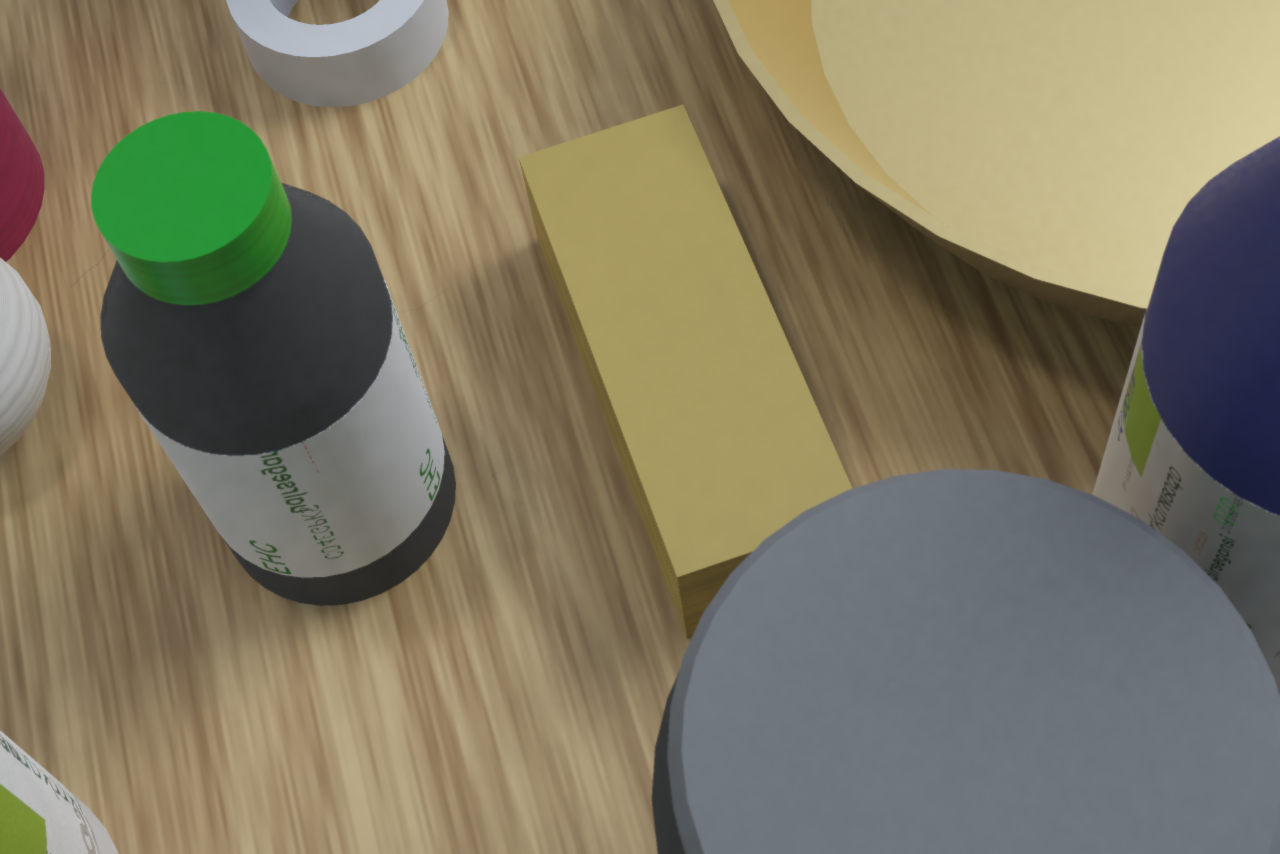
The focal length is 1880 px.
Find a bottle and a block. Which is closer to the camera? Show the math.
Bottle: at (269, 362), depth ~ 32.0 cm
Block: at (680, 348), depth ~ 38.1 cm
Compare the depths: 32.0 < 38.1
Closer to the camera: bottle
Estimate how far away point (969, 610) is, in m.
0.25
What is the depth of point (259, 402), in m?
0.32
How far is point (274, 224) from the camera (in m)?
0.31
